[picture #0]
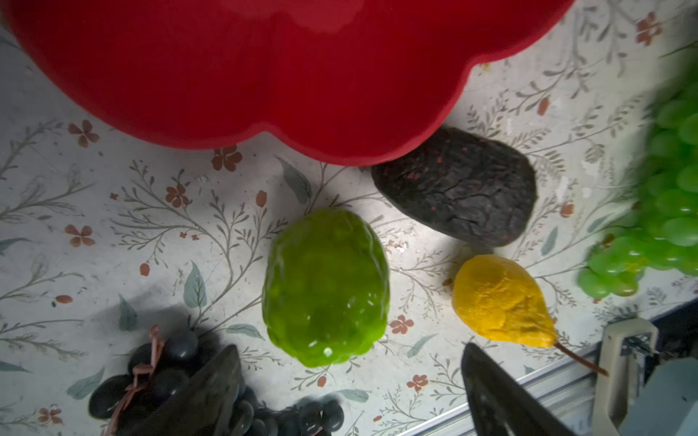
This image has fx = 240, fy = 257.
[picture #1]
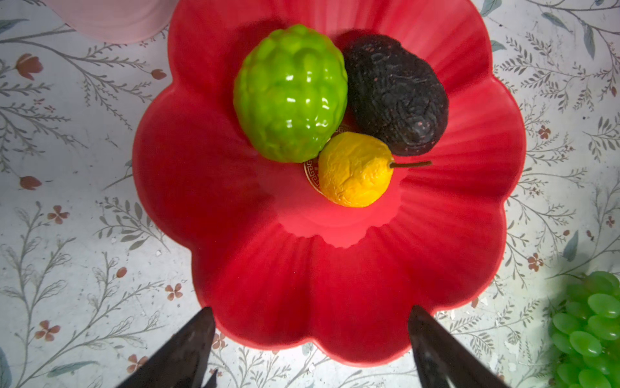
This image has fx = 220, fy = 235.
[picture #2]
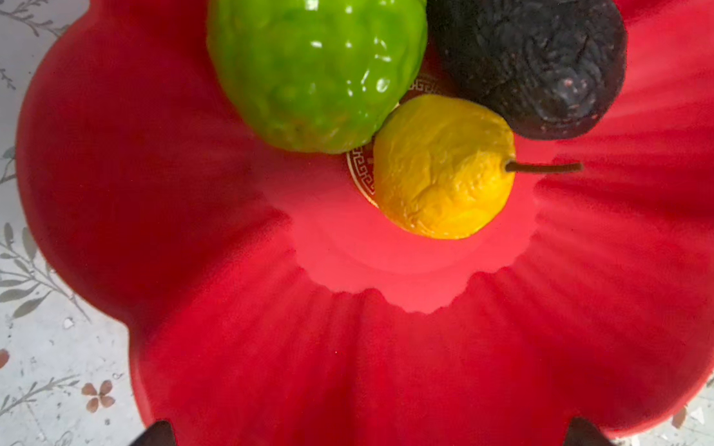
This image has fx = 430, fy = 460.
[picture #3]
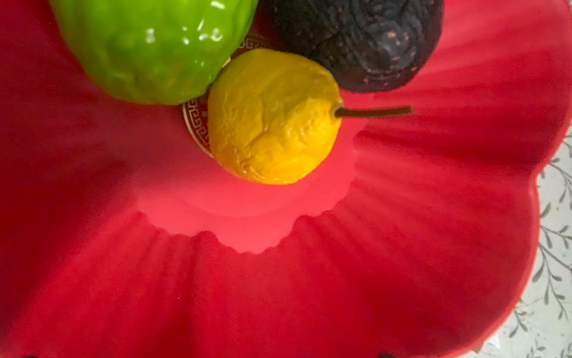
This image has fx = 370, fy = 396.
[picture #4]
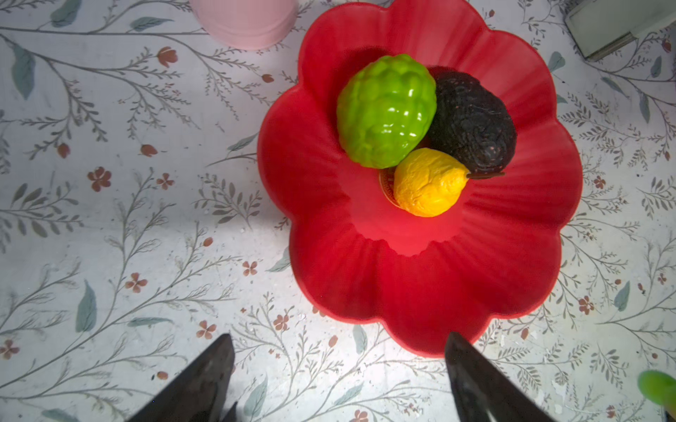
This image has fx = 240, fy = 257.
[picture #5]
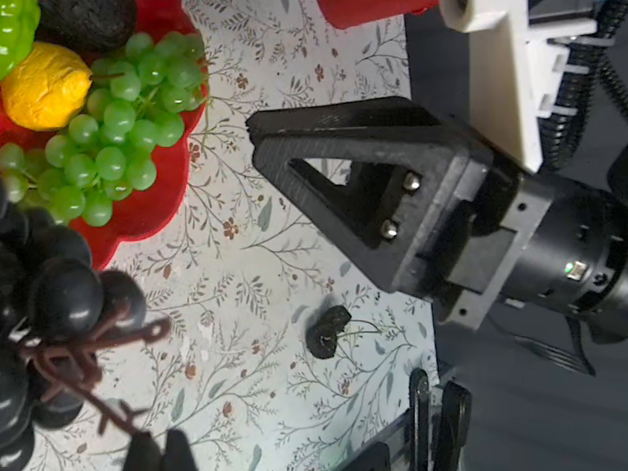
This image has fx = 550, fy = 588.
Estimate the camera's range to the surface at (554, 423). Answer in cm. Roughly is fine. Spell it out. eighty-four centimetres
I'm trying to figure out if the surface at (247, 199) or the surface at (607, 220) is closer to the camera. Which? the surface at (607, 220)
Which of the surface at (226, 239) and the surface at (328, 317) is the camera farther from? the surface at (328, 317)
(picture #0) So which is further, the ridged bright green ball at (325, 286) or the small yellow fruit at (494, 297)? the small yellow fruit
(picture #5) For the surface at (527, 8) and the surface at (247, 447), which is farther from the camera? the surface at (247, 447)
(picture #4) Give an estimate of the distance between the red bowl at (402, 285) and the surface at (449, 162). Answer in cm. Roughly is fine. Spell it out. ten centimetres
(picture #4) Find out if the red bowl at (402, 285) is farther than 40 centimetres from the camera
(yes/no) no
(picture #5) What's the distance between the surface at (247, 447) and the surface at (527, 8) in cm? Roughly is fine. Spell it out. forty-one centimetres
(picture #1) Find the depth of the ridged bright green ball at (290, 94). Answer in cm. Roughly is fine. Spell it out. eleven centimetres
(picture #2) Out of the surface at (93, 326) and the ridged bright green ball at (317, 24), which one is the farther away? the surface at (93, 326)
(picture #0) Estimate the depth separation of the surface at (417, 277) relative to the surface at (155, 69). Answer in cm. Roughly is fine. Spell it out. nine centimetres
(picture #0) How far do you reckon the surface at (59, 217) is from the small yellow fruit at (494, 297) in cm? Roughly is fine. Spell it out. twenty-six centimetres
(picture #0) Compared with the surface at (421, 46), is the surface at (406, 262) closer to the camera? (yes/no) no
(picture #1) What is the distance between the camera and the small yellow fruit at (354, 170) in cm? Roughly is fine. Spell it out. fourteen centimetres
